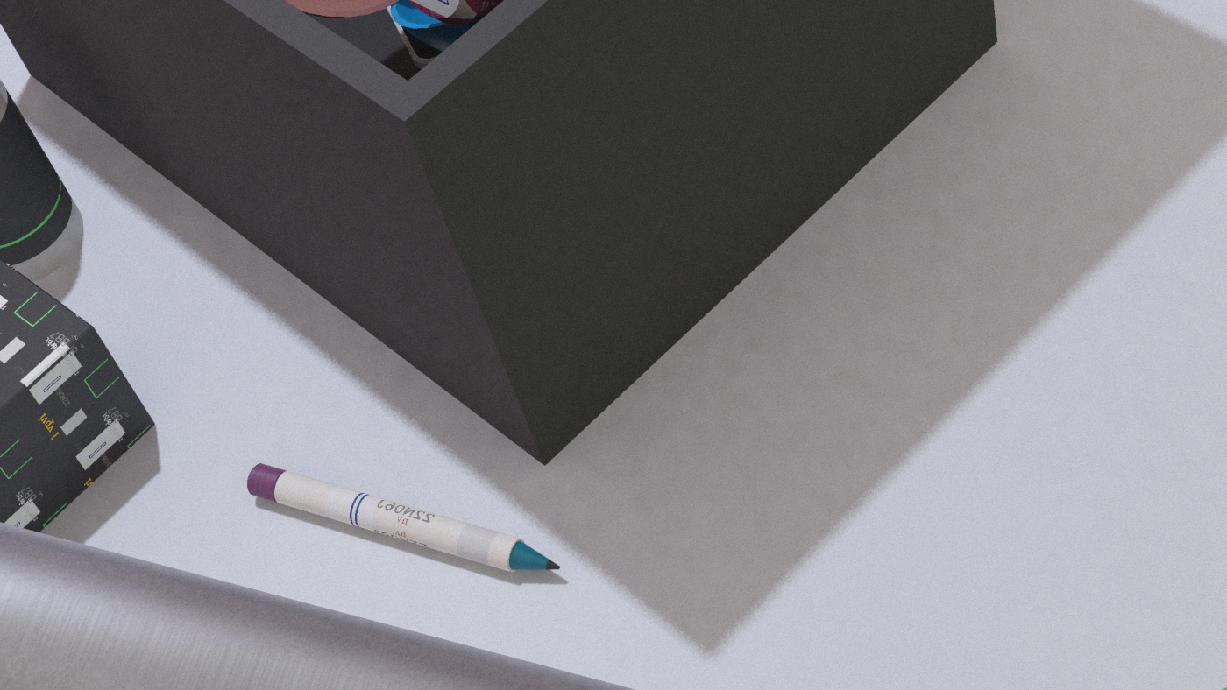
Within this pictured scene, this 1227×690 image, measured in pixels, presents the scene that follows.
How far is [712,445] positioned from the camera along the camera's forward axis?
954 mm

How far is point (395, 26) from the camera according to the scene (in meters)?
1.143

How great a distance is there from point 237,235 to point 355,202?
7.60 inches

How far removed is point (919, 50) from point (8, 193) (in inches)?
16.69

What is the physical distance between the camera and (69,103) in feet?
3.806

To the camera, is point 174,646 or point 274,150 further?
point 274,150

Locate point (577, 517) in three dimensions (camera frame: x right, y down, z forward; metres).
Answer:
(-0.015, 0.072, 0.946)

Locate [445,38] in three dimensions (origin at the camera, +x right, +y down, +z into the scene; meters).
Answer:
(-0.072, -0.131, 0.969)

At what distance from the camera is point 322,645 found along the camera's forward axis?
448 mm

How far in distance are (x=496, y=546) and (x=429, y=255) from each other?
130mm

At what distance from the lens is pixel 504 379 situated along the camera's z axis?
921 millimetres

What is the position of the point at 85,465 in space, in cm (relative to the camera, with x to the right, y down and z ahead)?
(-23.4, 5.3, 100.0)

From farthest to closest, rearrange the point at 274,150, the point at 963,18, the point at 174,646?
the point at 963,18 > the point at 274,150 > the point at 174,646

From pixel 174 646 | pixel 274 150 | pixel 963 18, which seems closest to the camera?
pixel 174 646

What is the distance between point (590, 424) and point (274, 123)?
0.614 ft

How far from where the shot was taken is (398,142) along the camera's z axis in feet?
2.670

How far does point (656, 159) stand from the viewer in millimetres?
912

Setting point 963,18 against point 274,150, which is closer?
point 274,150

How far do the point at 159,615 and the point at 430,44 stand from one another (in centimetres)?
57.2

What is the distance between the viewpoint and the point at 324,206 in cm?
94.1

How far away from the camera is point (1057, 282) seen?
3.177ft

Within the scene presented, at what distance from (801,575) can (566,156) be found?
19.4 centimetres

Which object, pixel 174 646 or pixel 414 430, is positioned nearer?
pixel 174 646
